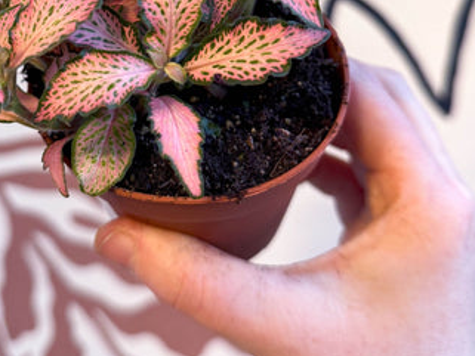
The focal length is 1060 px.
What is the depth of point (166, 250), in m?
0.286
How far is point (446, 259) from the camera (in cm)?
30.3
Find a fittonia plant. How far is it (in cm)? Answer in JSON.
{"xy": [138, 0], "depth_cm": 25.2}
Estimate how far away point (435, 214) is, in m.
0.309
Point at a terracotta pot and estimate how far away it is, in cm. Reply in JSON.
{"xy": [228, 211], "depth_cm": 27.3}
